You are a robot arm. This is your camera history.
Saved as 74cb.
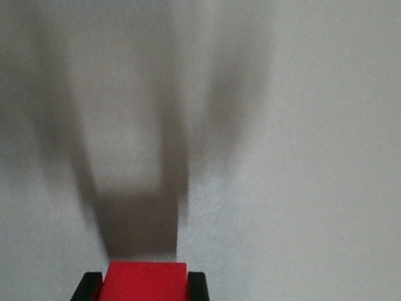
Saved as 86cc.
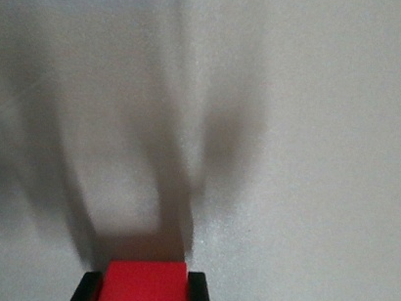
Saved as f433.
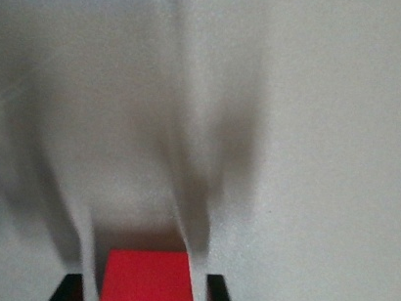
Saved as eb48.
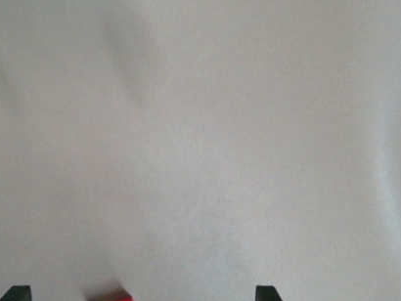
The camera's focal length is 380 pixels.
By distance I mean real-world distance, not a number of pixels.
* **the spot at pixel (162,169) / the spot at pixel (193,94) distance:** 0.067 m
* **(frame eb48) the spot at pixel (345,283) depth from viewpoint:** 0.375 m
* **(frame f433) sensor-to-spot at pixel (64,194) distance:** 0.149 m
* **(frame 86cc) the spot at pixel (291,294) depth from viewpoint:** 0.182 m
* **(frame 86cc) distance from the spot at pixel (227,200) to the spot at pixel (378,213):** 0.067 m
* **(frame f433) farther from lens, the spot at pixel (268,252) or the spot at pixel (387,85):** the spot at pixel (268,252)
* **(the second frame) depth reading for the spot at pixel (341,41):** 0.141 m
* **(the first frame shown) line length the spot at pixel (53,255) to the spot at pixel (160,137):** 0.085 m
